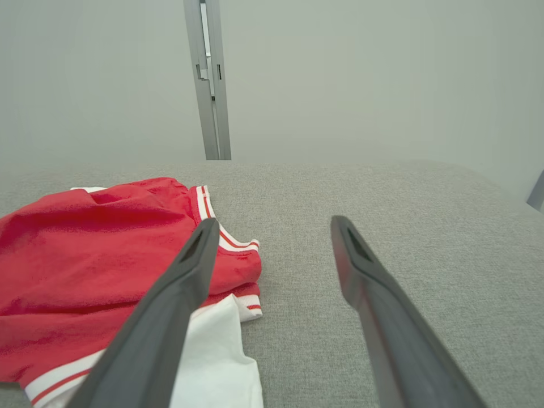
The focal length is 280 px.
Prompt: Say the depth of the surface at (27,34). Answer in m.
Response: It's about 0.659 m away.

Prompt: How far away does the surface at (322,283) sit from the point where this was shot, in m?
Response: Roughly 0.254 m.

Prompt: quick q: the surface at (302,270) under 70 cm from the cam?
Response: yes

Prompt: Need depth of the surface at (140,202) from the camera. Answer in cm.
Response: I'd say 27.7 cm.

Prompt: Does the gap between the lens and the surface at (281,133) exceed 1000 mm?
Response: no

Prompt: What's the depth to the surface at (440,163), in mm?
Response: Approximately 524 mm.

